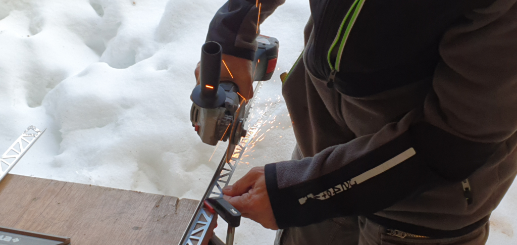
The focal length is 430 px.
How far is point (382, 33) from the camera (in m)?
0.59
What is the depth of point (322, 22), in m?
0.63
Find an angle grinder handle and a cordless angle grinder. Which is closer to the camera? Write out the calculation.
Angle grinder handle: pixel (210, 68), depth ~ 78.9 cm
Cordless angle grinder: pixel (224, 94), depth ~ 88.6 cm
Comparison: 78.9 < 88.6
Closer: angle grinder handle
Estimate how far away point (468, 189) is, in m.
0.62
